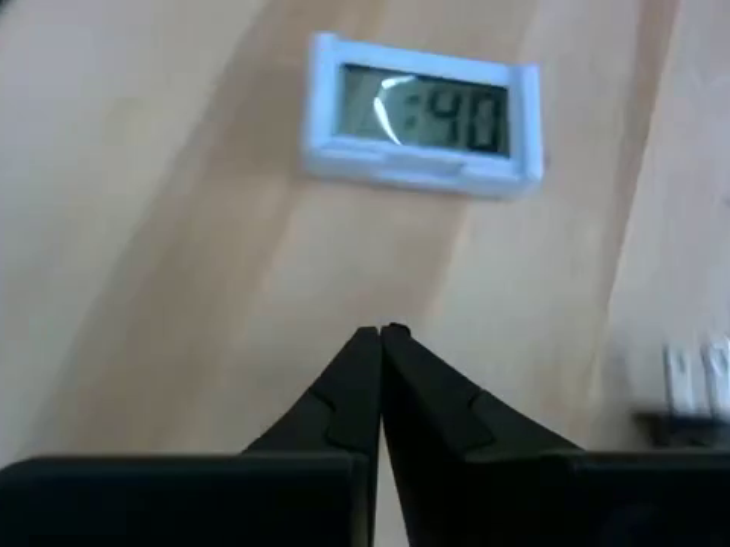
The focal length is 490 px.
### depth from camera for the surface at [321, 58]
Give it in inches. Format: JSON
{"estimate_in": 5.1}

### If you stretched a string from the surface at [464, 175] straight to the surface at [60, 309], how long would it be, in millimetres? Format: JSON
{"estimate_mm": 107}

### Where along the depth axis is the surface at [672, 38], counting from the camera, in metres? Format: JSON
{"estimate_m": 0.170}

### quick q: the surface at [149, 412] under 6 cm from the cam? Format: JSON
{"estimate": false}

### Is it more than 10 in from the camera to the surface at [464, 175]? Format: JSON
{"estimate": false}

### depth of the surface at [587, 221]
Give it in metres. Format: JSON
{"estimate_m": 0.145}

